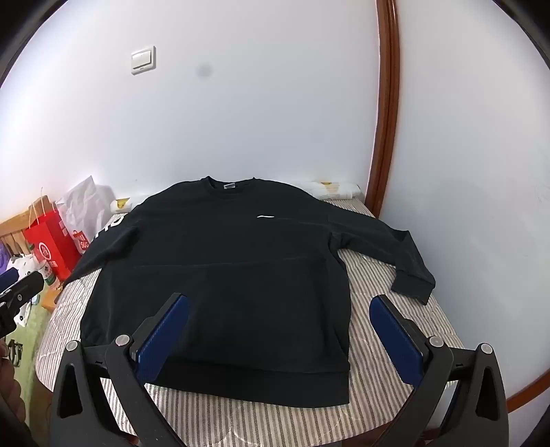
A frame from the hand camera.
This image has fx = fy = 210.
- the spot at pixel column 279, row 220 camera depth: 22 inches
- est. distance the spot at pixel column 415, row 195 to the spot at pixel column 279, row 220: 16 inches
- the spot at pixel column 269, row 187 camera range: 26 inches
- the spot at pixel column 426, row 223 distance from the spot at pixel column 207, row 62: 31 inches
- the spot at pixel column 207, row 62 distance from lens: 18 inches
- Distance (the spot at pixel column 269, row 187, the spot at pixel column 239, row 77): 14 inches
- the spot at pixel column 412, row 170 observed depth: 21 inches
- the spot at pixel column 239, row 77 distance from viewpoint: 20 inches
